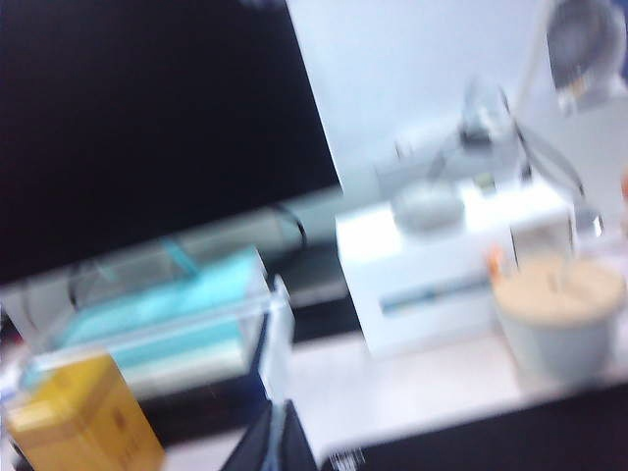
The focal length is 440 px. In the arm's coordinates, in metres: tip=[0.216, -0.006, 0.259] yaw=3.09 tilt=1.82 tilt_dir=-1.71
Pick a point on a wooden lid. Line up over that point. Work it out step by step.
Wooden lid: at (552, 291)
Spot straight below the gripper: below the image
Gap right in the image ≈ 0.167 m
Gap up in the image ≈ 0.277 m
Image right, in the arm's axes = (cos(yaw), sin(yaw)) = (cos(3.09), sin(3.09)) = (-0.999, 0.052)
Image up, in the arm's axes = (-sin(yaw), cos(yaw)) = (-0.052, -0.999)
Move = gap right × image right + gap up × image up = 0.167 × (-0.999, 0.052) + 0.277 × (-0.052, -0.999) = (-0.181, -0.268) m
Target = tip + move = (0.216, -0.006) + (-0.181, -0.268) = (0.035, -0.274) m
Distance to move = √((-0.181)² + (-0.268)²) = 0.323 m
Already lined up (within 0.02 m)? 0.323 ≥ 0.02, so no
